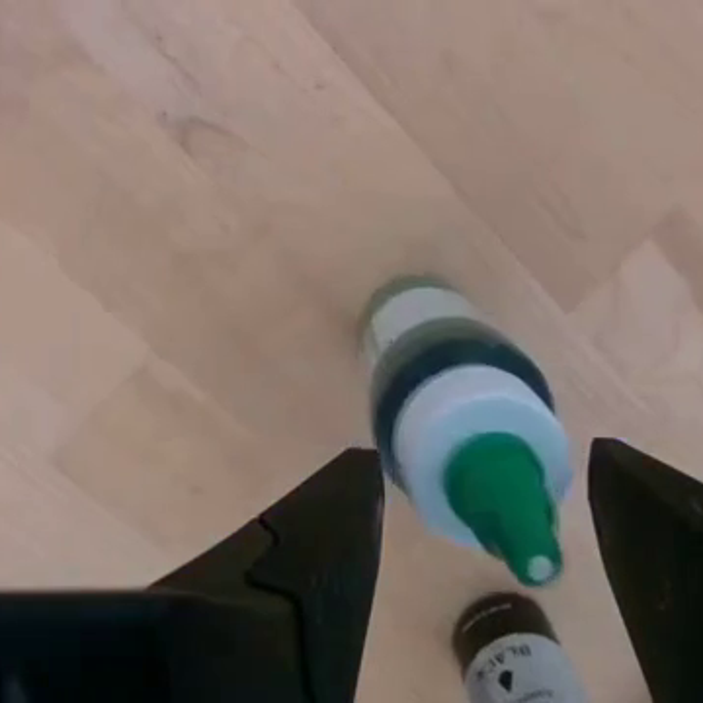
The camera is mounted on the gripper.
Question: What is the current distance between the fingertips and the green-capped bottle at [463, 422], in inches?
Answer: 0.5 inches.

